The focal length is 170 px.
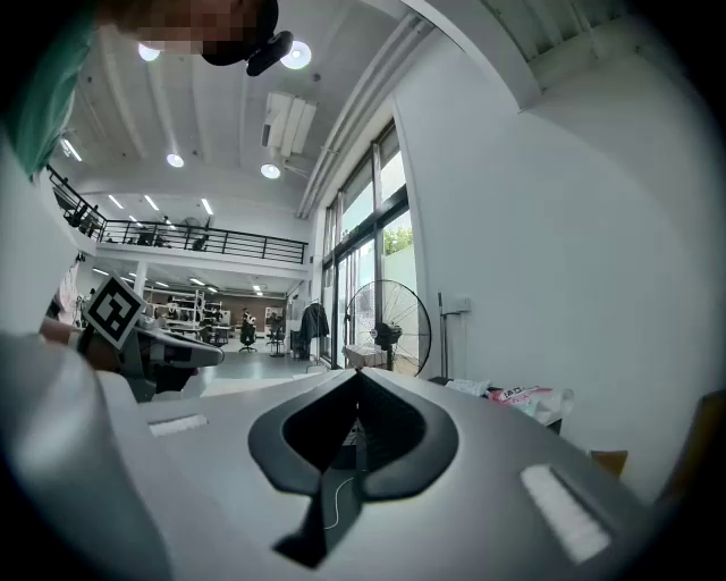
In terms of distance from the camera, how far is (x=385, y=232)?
2431mm

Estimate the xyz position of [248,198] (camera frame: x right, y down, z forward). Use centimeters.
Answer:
(-352.1, -273.3, 457.3)

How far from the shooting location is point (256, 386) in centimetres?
223.2

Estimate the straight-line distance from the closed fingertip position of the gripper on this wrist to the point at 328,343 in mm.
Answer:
4006

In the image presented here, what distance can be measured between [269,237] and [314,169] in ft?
7.985

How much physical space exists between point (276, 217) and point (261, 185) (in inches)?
48.42

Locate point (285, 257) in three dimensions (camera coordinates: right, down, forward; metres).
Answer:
(-2.294, -0.831, 5.007)

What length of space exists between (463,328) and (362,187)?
3.262m

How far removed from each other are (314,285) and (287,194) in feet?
11.049

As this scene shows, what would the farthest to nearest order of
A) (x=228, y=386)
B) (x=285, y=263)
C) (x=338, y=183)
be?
(x=285, y=263) → (x=338, y=183) → (x=228, y=386)

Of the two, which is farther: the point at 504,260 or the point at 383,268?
the point at 383,268

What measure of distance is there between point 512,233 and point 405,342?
1043 millimetres

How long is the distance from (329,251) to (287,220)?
2196mm

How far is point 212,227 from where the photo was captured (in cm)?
416.6

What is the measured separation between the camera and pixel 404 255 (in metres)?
2.018

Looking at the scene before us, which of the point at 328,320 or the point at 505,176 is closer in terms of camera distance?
the point at 505,176

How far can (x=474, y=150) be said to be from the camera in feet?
3.040

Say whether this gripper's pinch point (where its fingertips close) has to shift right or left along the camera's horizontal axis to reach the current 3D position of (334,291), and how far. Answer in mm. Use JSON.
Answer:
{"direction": "left", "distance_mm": 554}

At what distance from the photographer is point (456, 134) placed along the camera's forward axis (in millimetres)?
1044

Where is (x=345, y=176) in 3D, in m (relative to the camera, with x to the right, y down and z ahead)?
(-0.352, -2.614, 3.771)

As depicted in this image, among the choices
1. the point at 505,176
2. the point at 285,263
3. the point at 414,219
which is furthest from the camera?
the point at 285,263

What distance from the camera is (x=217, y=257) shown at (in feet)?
13.347

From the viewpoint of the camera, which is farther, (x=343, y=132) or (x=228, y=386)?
(x=343, y=132)

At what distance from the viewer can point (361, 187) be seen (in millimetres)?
3285

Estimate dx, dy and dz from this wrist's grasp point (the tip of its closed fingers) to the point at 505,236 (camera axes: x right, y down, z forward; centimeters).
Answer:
(84.0, -32.5, 68.7)

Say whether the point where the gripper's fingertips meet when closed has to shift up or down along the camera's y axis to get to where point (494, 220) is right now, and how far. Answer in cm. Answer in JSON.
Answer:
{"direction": "up", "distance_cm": 43.7}

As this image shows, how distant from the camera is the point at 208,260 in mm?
3989
